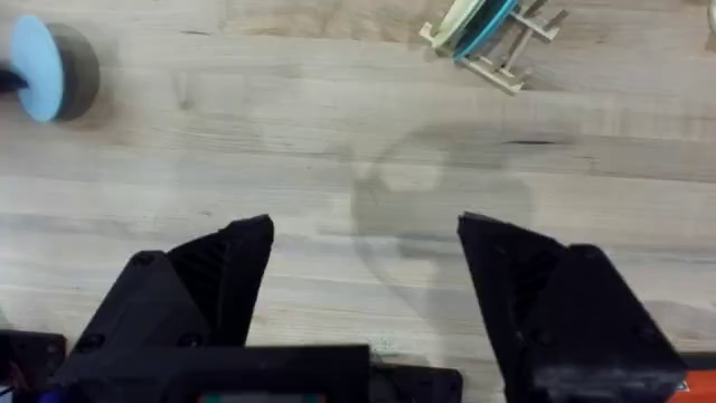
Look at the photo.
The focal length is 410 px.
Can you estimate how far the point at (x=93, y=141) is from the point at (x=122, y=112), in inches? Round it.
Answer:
2 in
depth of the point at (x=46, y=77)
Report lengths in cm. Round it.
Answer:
47 cm
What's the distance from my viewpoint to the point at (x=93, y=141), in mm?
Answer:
492 mm
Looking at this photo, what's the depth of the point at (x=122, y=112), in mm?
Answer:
487 mm
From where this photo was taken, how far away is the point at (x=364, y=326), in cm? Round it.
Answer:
50 cm
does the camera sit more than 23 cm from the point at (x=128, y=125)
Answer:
yep
